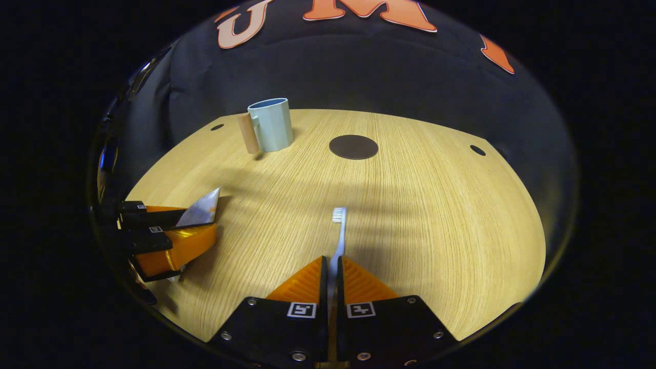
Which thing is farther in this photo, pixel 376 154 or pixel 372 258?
pixel 376 154

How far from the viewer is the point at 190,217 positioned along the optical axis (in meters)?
0.17

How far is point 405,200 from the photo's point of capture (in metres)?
0.21

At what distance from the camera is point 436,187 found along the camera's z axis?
222 millimetres

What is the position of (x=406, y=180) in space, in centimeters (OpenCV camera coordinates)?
(12.2, -1.6, 23.8)

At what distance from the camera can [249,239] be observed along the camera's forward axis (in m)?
0.17

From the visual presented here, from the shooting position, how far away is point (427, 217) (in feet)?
0.61

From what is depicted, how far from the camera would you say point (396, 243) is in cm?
16.5

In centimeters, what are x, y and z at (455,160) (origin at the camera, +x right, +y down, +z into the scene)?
(28.0, -7.3, 27.6)

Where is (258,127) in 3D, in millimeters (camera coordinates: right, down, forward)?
(-128, -126, 257)

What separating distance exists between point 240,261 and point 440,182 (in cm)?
32.0

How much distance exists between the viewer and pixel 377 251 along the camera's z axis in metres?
0.16

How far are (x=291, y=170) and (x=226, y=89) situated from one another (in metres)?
0.58

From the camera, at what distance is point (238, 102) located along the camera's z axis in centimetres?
49.8

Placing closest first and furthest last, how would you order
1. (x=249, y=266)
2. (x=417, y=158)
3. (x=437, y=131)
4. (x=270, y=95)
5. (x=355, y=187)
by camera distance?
(x=249, y=266) < (x=355, y=187) < (x=417, y=158) < (x=437, y=131) < (x=270, y=95)

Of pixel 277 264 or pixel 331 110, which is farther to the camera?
pixel 331 110

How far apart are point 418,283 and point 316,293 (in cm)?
11.7

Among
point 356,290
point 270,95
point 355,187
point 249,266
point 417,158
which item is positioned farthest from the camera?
point 270,95

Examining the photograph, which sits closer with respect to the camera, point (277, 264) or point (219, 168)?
point (277, 264)

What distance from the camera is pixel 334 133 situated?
34.8 cm

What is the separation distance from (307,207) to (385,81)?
441 millimetres

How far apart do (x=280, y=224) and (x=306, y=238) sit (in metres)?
0.04

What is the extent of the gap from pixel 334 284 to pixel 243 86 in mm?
701
